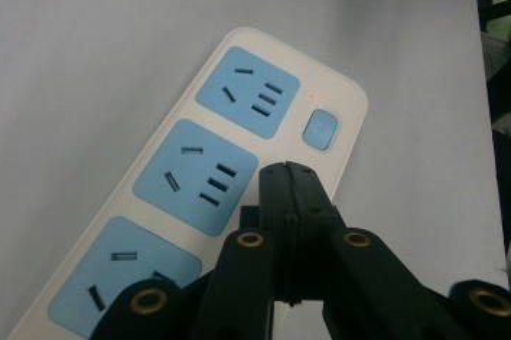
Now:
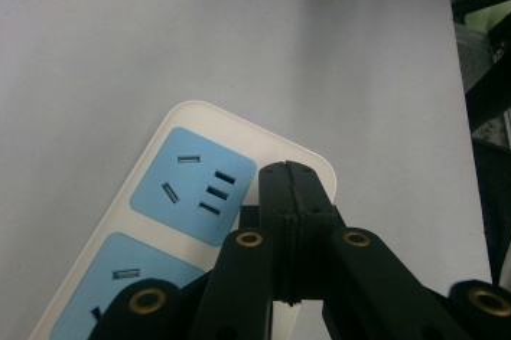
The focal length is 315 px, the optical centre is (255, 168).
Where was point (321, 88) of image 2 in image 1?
[353, 43]
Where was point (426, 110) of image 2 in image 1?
[447, 69]
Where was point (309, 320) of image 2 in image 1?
hidden
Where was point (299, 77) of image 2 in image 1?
[334, 32]
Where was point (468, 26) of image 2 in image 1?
[489, 34]
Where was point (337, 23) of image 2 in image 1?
out of view
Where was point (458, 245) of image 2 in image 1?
[471, 184]
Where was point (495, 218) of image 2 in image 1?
[507, 193]
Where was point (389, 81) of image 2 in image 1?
[414, 42]
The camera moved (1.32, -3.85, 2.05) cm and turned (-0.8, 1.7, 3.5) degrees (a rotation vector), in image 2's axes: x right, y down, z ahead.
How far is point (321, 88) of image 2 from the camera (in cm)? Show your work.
Same point in image 1: (353, 43)
Lens distortion: small
Without the rotation = (353, 43) rotated by (0.8, -1.7, -3.5) degrees = (335, 33)
Disparity in y = 33 - 88 = -55 px
Pixels from centre = 33 - 168 = -135 px
Depth = (focal length * move down - pixels from centre * move ahead) / disparity = (315 * (-3.85) - (-135) * 2.05) / (-55) = (-1212.75 - (-276.75)) / (-55) = -936 / (-55) = 17.0 cm
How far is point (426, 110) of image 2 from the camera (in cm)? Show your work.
Same point in image 1: (447, 69)
Lens distortion: small
Without the rotation = (447, 69) rotated by (0.8, -1.7, -3.5) degrees = (429, 55)
Disparity in y = 55 - 110 = -55 px
Pixels from centre = 55 - 168 = -113 px
Depth = (focal length * move down - pixels from centre * move ahead) / disparity = (315 * (-3.85) - (-113) * 2.05) / (-55) = (-1212.75 - (-231.65)) / (-55) = -981.1 / (-55) = 17.8 cm
